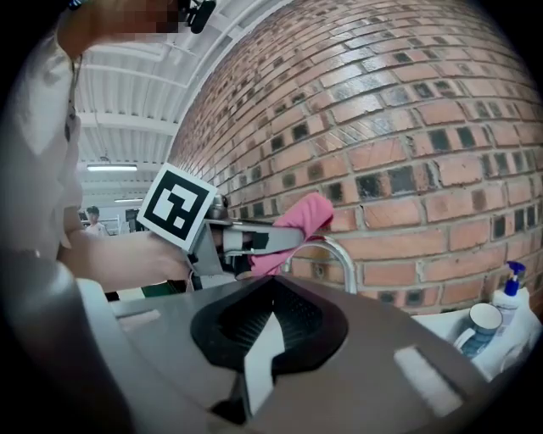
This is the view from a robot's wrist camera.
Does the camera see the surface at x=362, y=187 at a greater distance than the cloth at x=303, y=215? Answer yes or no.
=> yes
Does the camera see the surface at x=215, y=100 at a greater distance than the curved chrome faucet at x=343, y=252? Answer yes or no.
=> yes
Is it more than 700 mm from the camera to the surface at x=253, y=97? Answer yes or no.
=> no
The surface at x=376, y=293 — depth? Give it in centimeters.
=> roughly 20.8 cm
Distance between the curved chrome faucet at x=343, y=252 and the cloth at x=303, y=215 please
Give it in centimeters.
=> roughly 9.7 cm
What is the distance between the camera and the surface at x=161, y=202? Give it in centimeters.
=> roughly 9.6 cm
